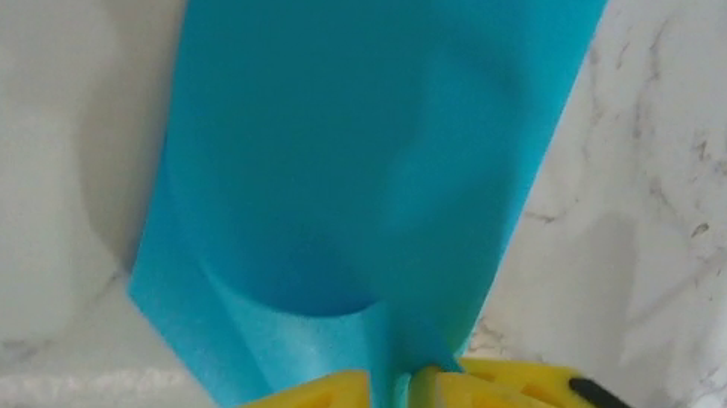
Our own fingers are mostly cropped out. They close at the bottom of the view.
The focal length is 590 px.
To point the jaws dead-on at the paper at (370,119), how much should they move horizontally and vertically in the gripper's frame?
left by 7 mm; up by 33 mm
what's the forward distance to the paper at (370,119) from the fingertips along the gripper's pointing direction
43 mm
